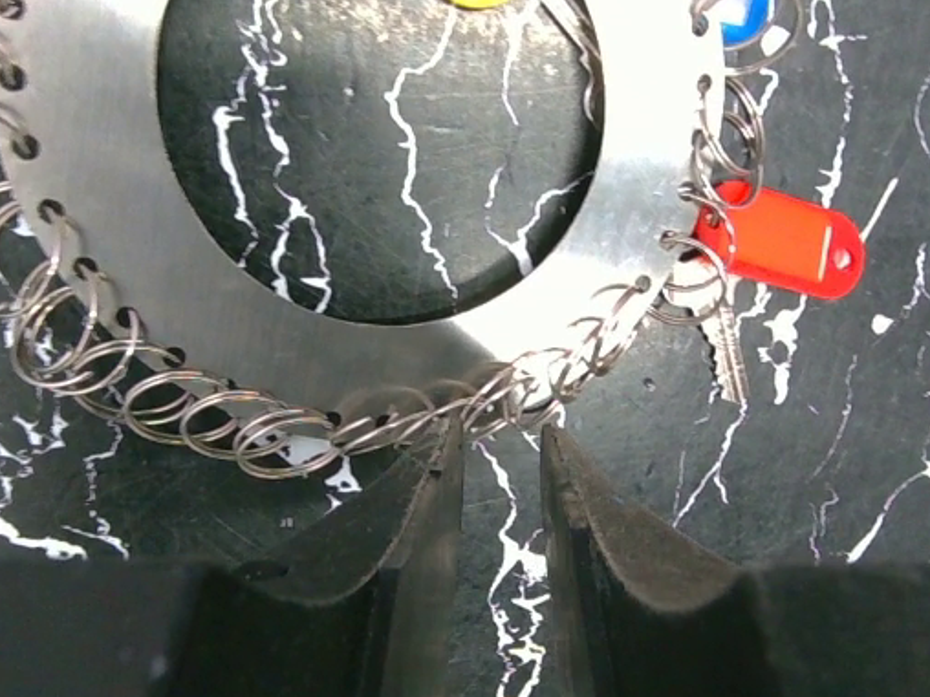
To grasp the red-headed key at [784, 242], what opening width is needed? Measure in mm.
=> 21 mm.
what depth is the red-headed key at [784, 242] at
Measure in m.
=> 0.172 m.
